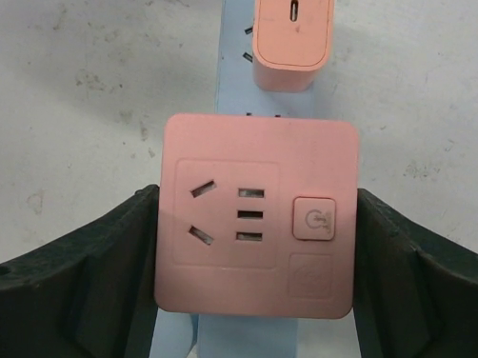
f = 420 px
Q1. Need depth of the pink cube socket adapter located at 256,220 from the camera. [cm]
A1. 12 cm

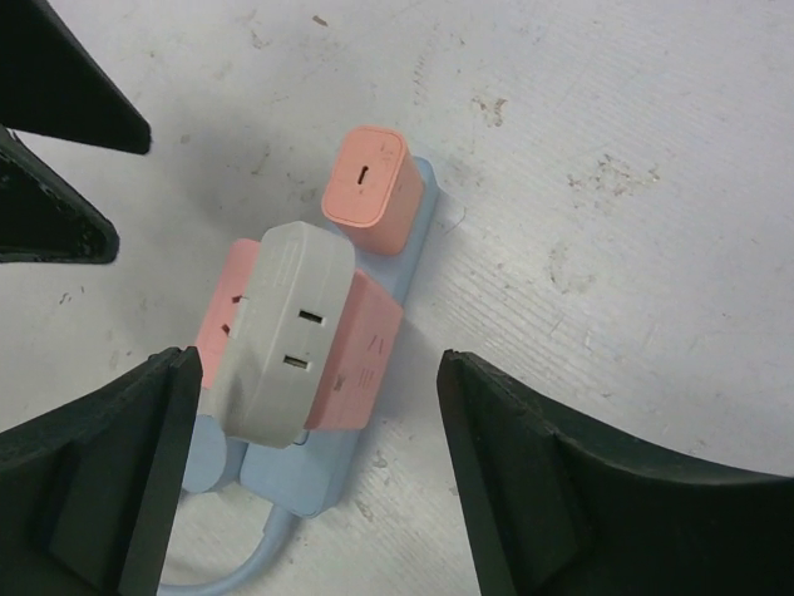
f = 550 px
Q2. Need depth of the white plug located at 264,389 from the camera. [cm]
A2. 16 cm

